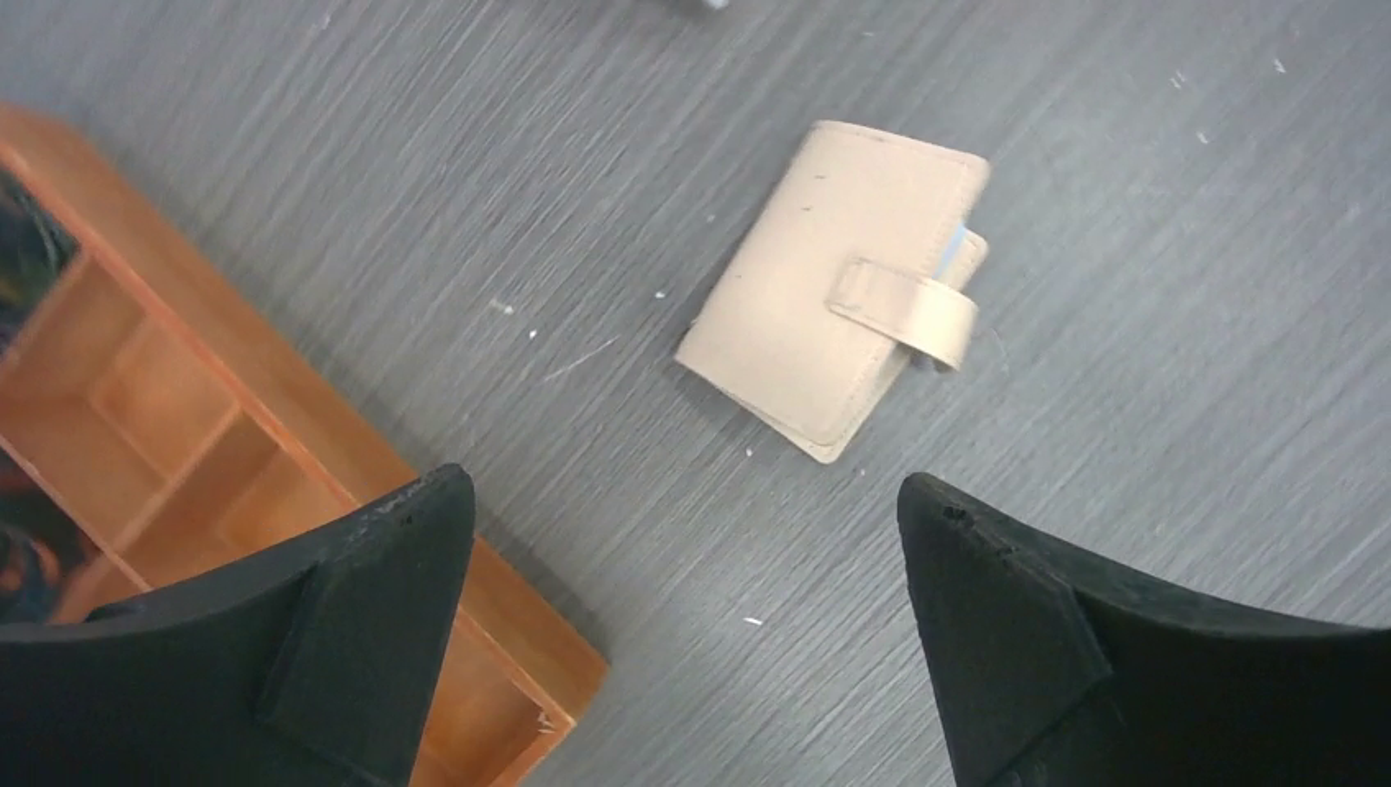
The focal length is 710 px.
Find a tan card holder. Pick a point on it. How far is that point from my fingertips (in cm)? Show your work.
Where the fingertips would meet: pixel (683, 483), depth ≈ 14.9 cm
Tan card holder: pixel (837, 299), depth ≈ 23.5 cm
Forward = object depth − fingertip depth = 23.5 − 14.9 = 8.6 cm
Right of the fingertips ≈ 5.0 cm
Down from the fingertips ≈ -5.1 cm
Straight-line distance = √(forward² + right² + down²) = √(8.6² + 5.0² + (-5.1)²) = 11.2 cm
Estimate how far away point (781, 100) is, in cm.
27.6
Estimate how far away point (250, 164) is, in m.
0.307
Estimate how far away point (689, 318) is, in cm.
28.6
